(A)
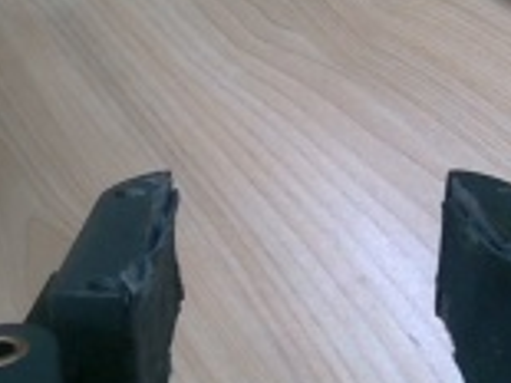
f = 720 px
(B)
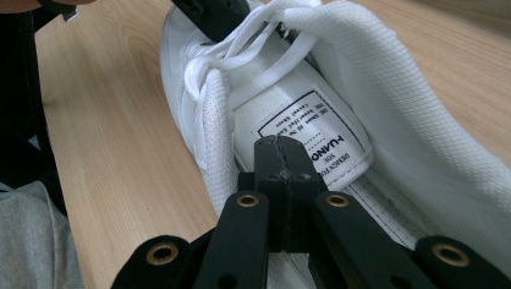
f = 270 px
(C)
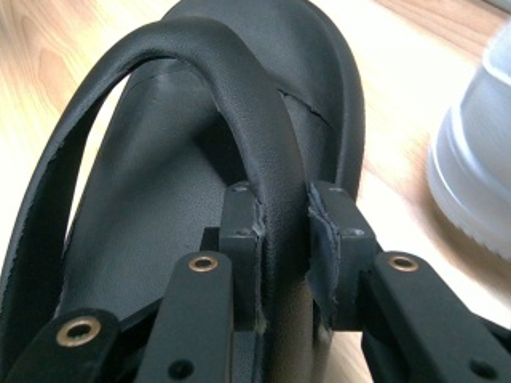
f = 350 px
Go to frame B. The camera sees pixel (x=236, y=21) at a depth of 0.131 m.
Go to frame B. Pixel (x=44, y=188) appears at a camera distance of 0.267 m.
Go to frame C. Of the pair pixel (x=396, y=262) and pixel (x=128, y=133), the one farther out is pixel (x=128, y=133).
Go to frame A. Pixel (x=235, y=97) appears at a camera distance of 0.284 m.
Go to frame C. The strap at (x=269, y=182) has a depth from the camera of 0.090 m.
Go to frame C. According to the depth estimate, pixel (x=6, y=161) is 0.235 m from the camera.
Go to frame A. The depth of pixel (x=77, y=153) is 0.290 m.
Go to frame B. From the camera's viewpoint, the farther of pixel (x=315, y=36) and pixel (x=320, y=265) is pixel (x=315, y=36).
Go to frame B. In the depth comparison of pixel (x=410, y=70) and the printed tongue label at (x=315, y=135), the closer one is pixel (x=410, y=70).
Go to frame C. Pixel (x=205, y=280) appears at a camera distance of 0.066 m.
